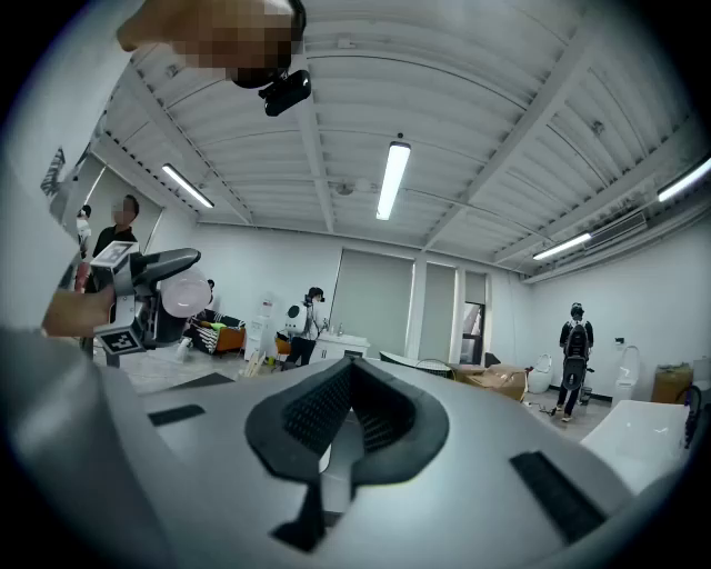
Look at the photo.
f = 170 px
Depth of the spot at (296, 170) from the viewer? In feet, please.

around 6.2 ft

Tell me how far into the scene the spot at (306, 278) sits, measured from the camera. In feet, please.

around 10.2 ft

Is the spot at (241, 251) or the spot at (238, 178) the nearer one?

the spot at (238, 178)

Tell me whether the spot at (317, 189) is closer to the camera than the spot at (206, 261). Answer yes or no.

yes

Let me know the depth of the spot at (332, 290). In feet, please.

around 10.0 ft

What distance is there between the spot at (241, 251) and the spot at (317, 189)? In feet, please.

around 7.8 ft

